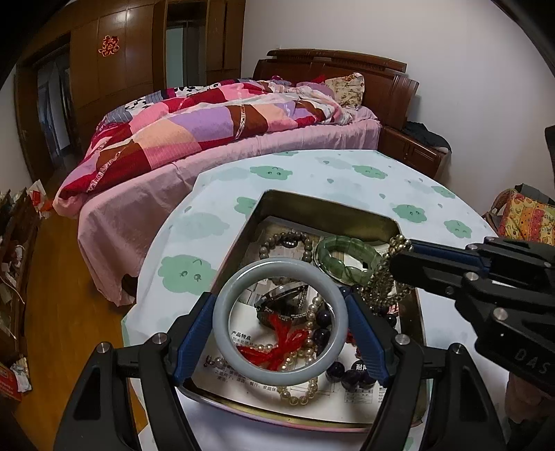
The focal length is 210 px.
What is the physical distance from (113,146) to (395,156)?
1.74 meters

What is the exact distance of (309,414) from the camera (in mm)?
104

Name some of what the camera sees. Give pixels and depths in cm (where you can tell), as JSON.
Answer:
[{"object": "pale grey jade bangle", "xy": [222, 312]}, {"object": "wooden bead bracelet", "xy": [284, 241]}, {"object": "open metal tin", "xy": [312, 205], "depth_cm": 22.0}, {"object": "green jade bangle", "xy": [347, 257]}, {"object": "red knot", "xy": [278, 343]}]

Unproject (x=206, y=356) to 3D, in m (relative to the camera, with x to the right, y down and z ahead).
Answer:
(-0.051, 0.081, 0.126)

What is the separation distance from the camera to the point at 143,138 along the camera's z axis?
23.68 inches

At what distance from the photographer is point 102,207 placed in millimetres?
502

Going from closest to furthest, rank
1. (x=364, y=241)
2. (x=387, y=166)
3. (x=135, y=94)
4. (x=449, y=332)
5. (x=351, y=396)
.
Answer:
(x=351, y=396) < (x=449, y=332) < (x=364, y=241) < (x=387, y=166) < (x=135, y=94)

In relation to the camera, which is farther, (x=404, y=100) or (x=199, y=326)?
(x=404, y=100)

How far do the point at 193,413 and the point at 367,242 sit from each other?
236mm

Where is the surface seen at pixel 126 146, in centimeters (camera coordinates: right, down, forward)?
(-55.9, -33.7, 57.6)

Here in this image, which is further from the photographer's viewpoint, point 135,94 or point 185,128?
point 135,94

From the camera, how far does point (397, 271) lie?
0.10 metres

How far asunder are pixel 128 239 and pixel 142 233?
0.06m

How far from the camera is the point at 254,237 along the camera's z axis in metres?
0.22

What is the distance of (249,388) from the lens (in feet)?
0.37

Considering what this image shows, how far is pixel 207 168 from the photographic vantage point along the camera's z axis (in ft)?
2.35

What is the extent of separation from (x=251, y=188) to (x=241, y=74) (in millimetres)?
3577

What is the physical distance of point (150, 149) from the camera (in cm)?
59.4
